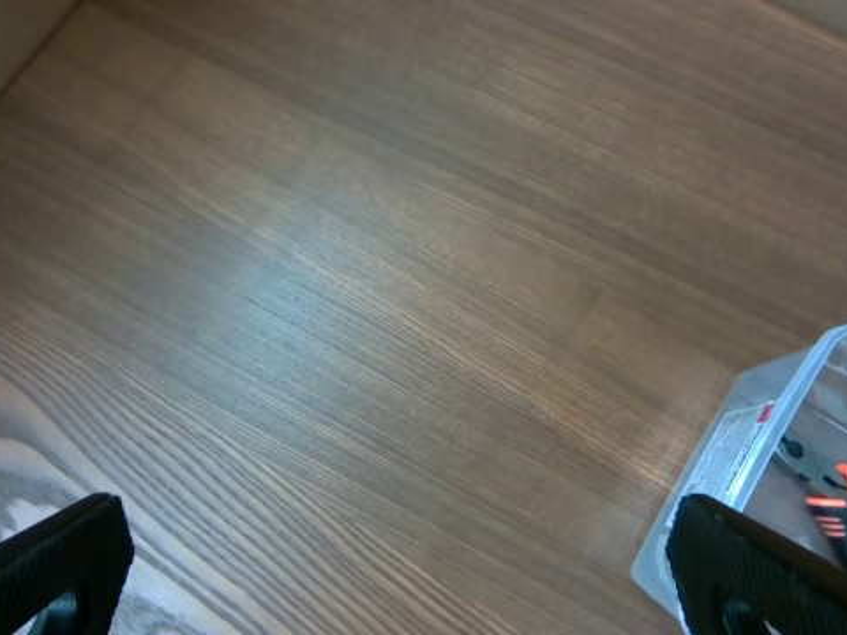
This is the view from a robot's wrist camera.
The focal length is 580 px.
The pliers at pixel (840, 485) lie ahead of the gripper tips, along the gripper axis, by 21 centimeters.
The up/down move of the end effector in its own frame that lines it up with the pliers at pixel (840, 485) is 18 centimeters down.
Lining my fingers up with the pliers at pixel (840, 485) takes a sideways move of 28 centimeters right.
